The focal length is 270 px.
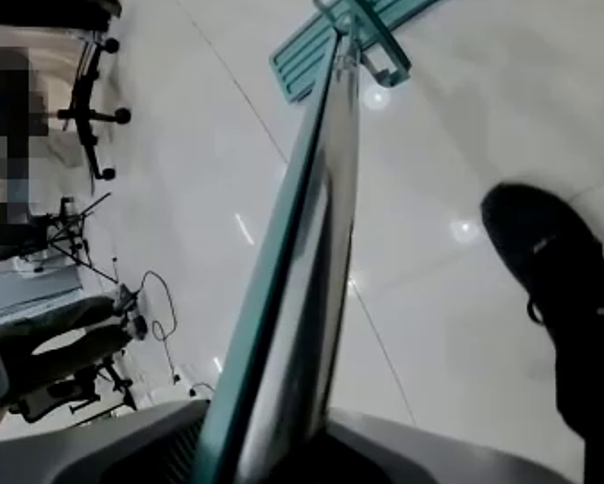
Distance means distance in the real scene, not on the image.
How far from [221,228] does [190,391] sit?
2.344 ft

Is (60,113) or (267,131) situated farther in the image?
(60,113)

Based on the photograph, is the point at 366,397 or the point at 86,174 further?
the point at 86,174

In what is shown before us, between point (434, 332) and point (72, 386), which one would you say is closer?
point (434, 332)

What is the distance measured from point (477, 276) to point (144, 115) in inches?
41.23

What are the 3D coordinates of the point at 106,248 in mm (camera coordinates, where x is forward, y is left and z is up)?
(1449, 1240, -15)

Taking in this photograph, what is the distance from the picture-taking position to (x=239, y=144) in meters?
0.564

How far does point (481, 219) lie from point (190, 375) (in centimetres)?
105.8

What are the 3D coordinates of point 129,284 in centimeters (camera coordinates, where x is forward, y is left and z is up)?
(125.2, 92.0, -21.5)

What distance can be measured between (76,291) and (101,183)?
8.515 feet

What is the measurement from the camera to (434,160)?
13.81 inches

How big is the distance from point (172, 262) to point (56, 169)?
4.201 feet

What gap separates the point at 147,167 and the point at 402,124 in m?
0.857

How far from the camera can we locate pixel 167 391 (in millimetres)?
1206

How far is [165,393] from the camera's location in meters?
1.242

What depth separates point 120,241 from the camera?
1.213m

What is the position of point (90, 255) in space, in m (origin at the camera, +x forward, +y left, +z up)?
(1.861, 1.783, -0.077)

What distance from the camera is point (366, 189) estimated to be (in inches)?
16.39

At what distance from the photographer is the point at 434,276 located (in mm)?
370

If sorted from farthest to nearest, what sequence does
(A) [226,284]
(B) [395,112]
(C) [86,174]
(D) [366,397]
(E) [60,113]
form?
(C) [86,174]
(E) [60,113]
(A) [226,284]
(D) [366,397]
(B) [395,112]

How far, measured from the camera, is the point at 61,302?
2622 millimetres

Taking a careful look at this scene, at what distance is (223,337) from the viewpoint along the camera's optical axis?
738mm

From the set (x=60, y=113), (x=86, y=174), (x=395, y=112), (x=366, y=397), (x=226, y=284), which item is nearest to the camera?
(x=395, y=112)
